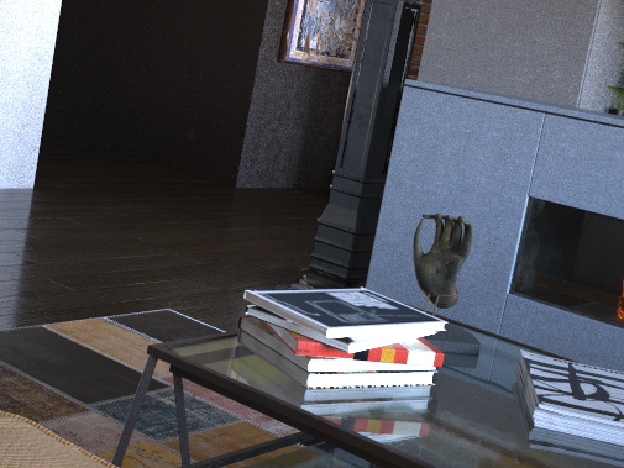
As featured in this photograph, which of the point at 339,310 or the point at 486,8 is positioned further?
the point at 486,8

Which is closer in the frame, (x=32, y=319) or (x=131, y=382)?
(x=131, y=382)

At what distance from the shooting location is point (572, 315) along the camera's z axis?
10.5ft

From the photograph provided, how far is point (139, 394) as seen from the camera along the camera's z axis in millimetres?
1671

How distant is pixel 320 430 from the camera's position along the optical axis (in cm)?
148

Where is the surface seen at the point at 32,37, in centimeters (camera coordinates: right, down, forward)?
(-127, -89, 488)

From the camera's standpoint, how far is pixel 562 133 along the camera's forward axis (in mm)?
3182

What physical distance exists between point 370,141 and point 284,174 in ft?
9.68

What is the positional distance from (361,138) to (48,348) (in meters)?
1.44

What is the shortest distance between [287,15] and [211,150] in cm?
90

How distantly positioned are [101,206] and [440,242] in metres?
3.08

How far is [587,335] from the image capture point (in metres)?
3.17

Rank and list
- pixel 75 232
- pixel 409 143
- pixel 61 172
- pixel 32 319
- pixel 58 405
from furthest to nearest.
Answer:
1. pixel 61 172
2. pixel 75 232
3. pixel 409 143
4. pixel 32 319
5. pixel 58 405

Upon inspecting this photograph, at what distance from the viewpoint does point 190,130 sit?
6.53m

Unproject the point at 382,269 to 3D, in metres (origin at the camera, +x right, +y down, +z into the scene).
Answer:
(0.22, 0.11, 3.55)

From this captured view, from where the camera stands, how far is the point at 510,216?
10.8 feet

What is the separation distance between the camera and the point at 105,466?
133 cm

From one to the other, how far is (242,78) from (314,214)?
97 centimetres

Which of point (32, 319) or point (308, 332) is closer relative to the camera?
point (308, 332)

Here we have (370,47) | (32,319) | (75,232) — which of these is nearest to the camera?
(32,319)

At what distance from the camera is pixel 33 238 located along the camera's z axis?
4075 millimetres

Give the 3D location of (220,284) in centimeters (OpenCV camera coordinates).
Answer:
(-33, 18, 392)

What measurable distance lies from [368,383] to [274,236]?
3380 mm
